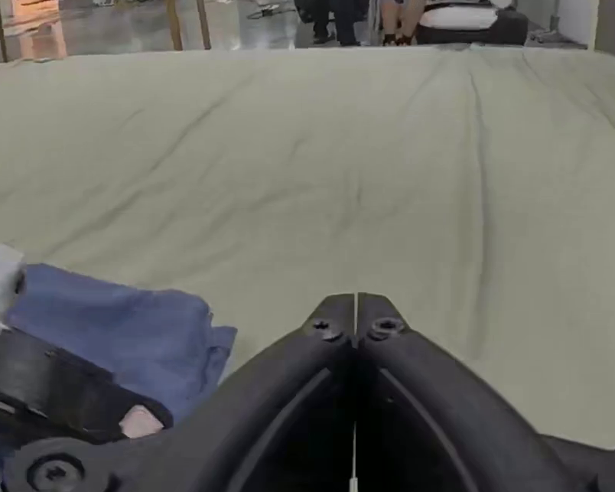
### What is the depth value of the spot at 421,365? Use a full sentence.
Relative to the camera, the spot at 421,365 sits at a depth of 9 cm.

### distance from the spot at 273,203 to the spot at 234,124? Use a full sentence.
The direct distance between the spot at 273,203 and the spot at 234,124 works out to 25 cm.

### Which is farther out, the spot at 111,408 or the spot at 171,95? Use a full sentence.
Measured from the camera, the farther of the spot at 111,408 and the spot at 171,95 is the spot at 171,95.

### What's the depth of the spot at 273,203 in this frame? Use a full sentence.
The camera sees the spot at 273,203 at a depth of 48 cm.

